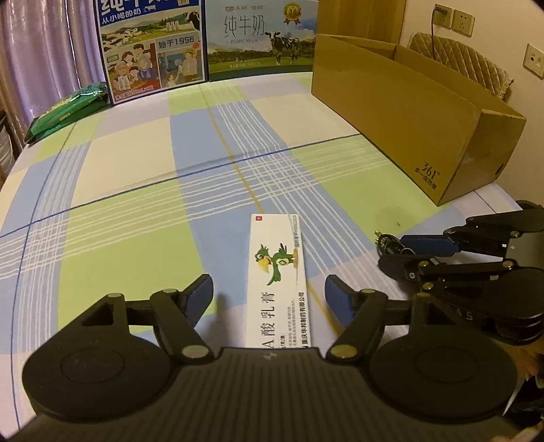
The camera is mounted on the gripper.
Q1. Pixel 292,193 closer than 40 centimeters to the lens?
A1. yep

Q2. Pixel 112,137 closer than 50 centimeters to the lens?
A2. yep

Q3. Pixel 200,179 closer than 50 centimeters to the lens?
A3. yep

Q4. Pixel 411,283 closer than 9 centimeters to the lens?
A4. nope

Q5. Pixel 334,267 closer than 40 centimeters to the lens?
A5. yep

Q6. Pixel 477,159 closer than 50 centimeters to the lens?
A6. yep

